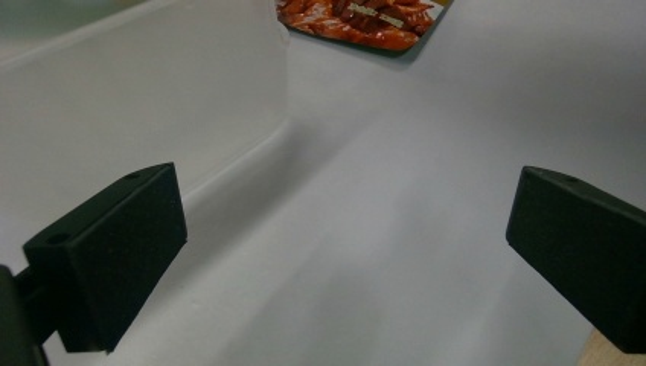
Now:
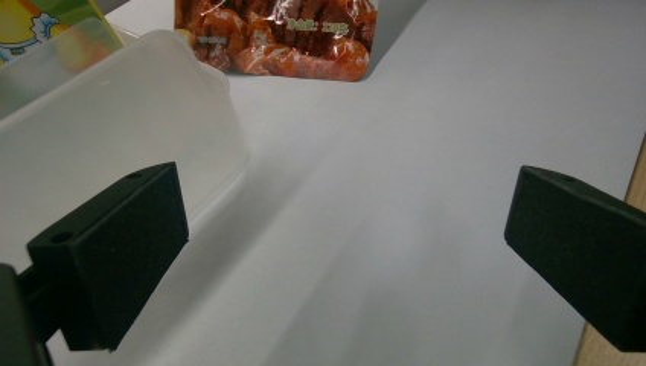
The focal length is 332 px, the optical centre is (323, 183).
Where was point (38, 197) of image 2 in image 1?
[103, 110]
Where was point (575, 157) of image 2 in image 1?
[603, 174]
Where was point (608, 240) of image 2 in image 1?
on the gripper
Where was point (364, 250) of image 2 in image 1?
[395, 226]
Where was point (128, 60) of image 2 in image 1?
out of view
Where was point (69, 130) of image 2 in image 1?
[147, 47]
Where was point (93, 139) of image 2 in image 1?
[165, 62]
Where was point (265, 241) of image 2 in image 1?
[297, 201]
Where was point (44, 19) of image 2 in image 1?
out of view
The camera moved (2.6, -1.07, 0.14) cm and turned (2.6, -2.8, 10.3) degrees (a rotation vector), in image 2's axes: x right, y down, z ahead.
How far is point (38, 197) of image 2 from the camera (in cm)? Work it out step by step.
In image 1: (103, 110)
Lens distortion: small
Corrected for the turn = (103, 110) rotated by (-2.6, 2.8, -10.3) degrees = (119, 165)
Disparity in x = 119 - 38 = 81 px
Pixels from centre = 119 - 323 = -204 px
Depth = (focal length * move right - pixels from centre * move ahead) / disparity = (332 * 2.6 - (-204) * 0.14) / 81 = (863.2 - (-28.56)) / 81 = 891.76 / 81 = 11.0 cm
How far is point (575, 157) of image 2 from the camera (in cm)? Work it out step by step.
In image 1: (603, 174)
Lens distortion: small
Corrected for the turn = (603, 174) rotated by (-2.6, 2.8, -10.3) degrees = (626, 136)
Disparity in x = 626 - 575 = 51 px
Pixels from centre = 626 - 323 = 303 px
Depth = (focal length * move right - pixels from centre * move ahead) / disparity = (332 * 2.6 - 303 * 0.14) / 51 = (863.2 - 42.42) / 51 = 820.78 / 51 = 16.1 cm
